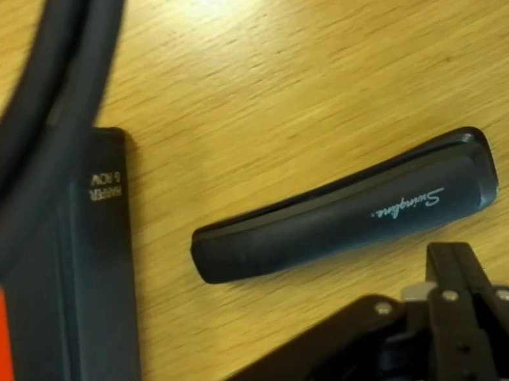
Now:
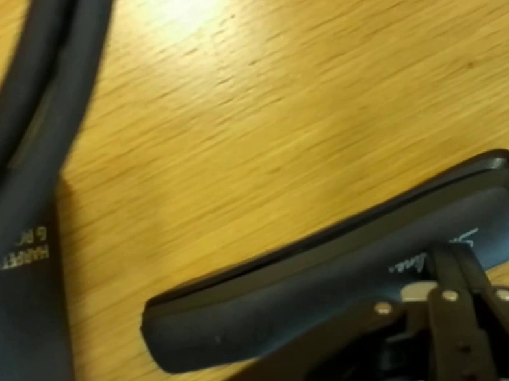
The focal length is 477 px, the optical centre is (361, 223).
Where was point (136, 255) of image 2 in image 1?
[184, 198]
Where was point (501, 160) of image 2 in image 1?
[470, 135]
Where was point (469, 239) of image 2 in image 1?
[436, 196]
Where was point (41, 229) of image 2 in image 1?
[117, 173]
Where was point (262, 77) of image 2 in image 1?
[286, 63]
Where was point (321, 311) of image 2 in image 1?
[325, 240]
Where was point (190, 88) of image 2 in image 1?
[230, 70]
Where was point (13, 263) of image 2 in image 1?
[100, 196]
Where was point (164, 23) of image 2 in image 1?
[212, 18]
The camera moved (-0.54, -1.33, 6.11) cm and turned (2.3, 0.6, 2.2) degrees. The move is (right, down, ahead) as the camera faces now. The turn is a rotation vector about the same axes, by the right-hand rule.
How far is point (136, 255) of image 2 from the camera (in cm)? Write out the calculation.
In image 1: (184, 198)
Lens distortion: small
Without the rotation = (184, 198) rotated by (-2.3, -0.6, -2.2) degrees = (178, 224)
Disparity in x = 178 - 136 = 42 px
Pixels from centre = 178 - 361 = -183 px
Depth = (focal length * move right - pixels from centre * move ahead) / disparity = (477 * (-0.54) - (-183) * 6.11) / 42 = (-257.58 - (-1118.13)) / 42 = 860.55 / 42 = 20.5 cm
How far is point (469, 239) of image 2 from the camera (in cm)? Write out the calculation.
In image 1: (436, 196)
Lens distortion: small
Without the rotation = (436, 196) rotated by (-2.3, -0.6, -2.2) degrees = (430, 212)
Disparity in x = 430 - 469 = -39 px
Pixels from centre = 430 - 361 = 69 px
Depth = (focal length * move right - pixels from centre * move ahead) / disparity = (477 * (-0.54) - 69 * 6.11) / (-39) = (-257.58 - 421.59) / (-39) = -679.17 / (-39) = 17.4 cm
